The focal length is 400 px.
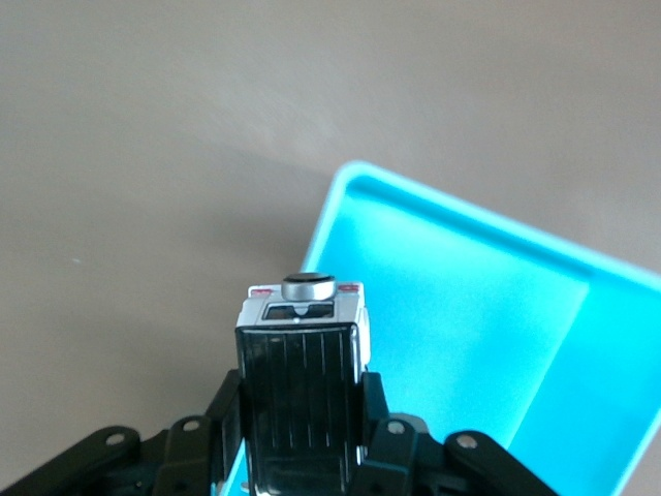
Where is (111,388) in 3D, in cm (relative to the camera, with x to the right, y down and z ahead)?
(-20.0, 12.5, 35.7)

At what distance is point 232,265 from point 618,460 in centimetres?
31.6

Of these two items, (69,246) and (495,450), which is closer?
(495,450)

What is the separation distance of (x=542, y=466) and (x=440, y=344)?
0.123 meters

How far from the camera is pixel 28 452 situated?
368 millimetres

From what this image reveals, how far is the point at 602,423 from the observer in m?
0.289

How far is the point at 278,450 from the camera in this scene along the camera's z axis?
14.0cm

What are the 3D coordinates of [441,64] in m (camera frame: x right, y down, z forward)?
(0.085, -0.145, 0.312)

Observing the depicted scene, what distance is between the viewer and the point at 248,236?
0.334 m

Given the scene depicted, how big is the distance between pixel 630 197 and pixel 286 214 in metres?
0.285

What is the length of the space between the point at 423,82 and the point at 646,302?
23.2cm

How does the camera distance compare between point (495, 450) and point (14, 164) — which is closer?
point (495, 450)

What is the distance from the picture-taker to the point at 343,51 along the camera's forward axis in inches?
12.23

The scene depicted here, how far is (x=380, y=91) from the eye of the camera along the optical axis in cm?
31.5

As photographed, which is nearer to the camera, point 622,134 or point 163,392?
point 622,134

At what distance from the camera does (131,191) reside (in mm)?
329

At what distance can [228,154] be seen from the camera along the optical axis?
1.062 feet

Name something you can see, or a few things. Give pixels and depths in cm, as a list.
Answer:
- jeep (301, 399): 13.8 cm
